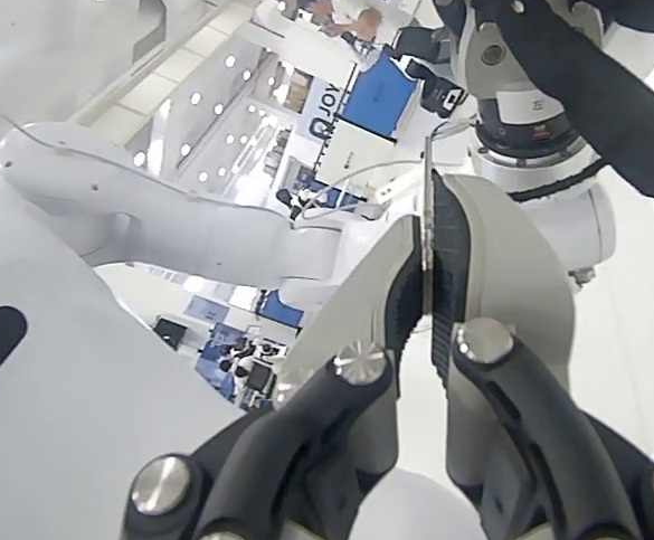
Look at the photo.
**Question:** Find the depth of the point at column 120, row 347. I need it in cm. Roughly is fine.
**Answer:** 42 cm.

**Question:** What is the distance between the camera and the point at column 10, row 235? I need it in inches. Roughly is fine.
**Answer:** 16 in.

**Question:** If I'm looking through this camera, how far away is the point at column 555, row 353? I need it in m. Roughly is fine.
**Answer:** 0.09 m.

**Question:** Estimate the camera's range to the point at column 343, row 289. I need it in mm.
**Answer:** 108 mm.

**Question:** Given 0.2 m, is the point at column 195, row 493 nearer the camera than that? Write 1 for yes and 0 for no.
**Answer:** 1

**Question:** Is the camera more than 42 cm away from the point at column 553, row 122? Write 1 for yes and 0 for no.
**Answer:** 0

